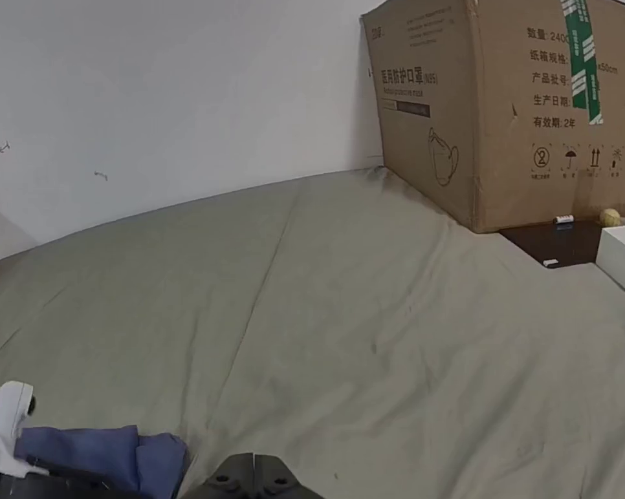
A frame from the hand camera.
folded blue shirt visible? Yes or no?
yes

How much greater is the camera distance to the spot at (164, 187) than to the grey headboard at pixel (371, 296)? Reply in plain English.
I can't answer that: there isn't a grey headboard in the photo.

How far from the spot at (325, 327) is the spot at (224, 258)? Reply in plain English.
The estimated distance from the spot at (325, 327) to the spot at (224, 258) is 30.6 centimeters.

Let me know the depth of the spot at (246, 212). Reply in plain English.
The camera sees the spot at (246, 212) at a depth of 93.0 centimeters.

